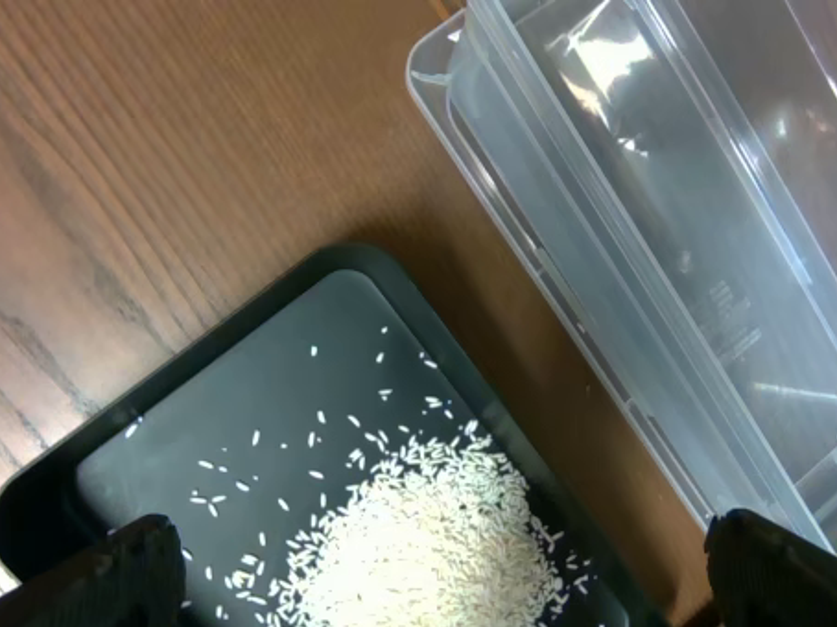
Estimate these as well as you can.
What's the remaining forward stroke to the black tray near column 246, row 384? 6in.
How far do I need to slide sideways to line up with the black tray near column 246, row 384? 3in left.
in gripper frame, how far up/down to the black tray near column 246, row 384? 3in down.
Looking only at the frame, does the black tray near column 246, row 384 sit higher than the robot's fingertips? Yes.
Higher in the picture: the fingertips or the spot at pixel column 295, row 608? The fingertips.
